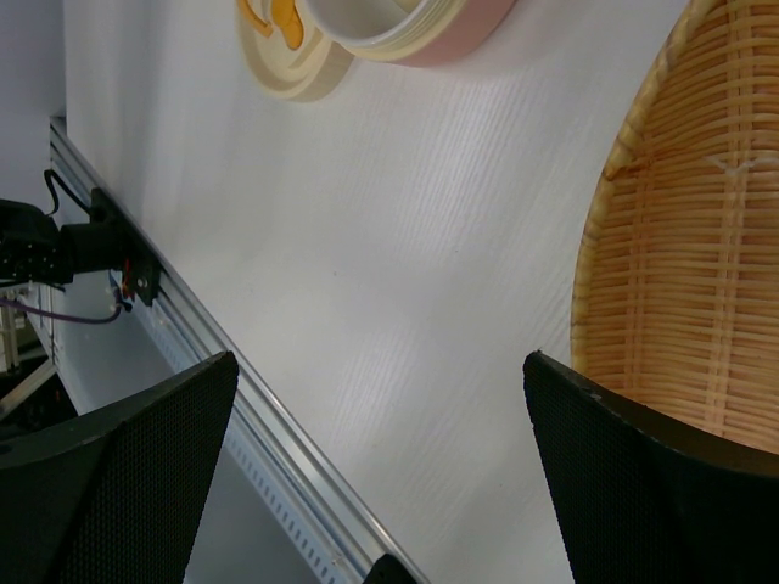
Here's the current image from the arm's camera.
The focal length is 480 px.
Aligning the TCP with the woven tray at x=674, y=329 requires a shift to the right.
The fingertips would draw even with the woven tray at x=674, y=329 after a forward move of 3.6 cm.
